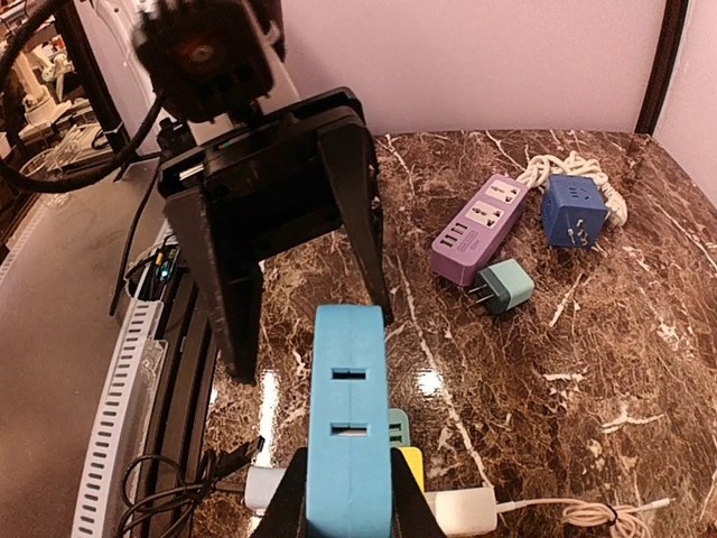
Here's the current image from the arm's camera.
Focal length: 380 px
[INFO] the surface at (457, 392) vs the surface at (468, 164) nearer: The surface at (457, 392).
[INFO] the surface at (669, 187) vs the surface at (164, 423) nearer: The surface at (164, 423).
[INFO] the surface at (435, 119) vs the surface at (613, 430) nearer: The surface at (613, 430).
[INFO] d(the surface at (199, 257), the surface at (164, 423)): 25.4 centimeters.
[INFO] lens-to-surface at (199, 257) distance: 13.8 centimeters.
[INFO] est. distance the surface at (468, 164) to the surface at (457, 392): 33.2 centimeters.
